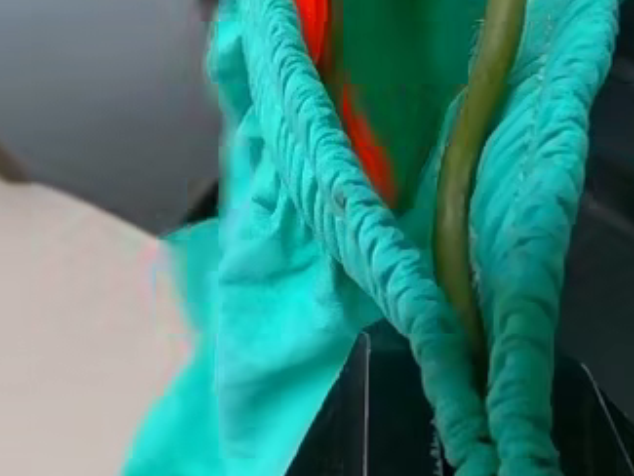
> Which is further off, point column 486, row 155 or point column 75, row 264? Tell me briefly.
Point column 75, row 264, by depth.
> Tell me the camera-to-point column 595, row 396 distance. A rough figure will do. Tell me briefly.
Approximately 6 cm.
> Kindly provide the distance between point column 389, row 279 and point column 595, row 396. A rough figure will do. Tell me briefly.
About 2 cm apart.
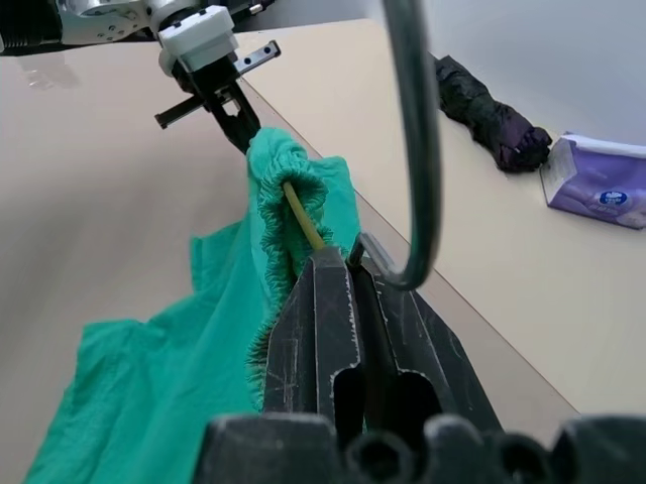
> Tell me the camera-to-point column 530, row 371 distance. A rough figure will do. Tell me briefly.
Approximately 34 cm.
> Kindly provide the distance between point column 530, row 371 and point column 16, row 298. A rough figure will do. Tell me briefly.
About 43 cm apart.
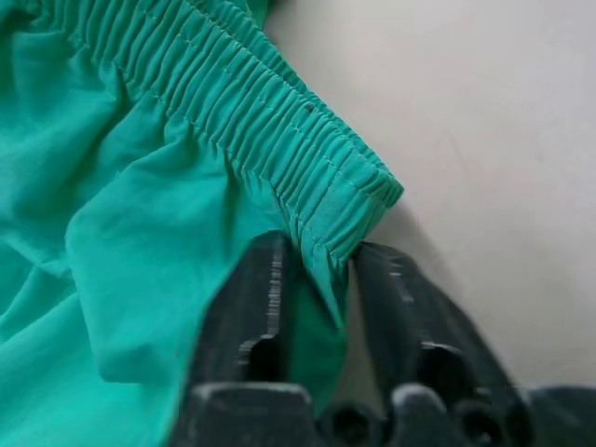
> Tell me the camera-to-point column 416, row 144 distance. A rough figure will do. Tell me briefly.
Approximately 13 cm.
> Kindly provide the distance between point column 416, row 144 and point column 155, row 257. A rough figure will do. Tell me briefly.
About 10 cm apart.
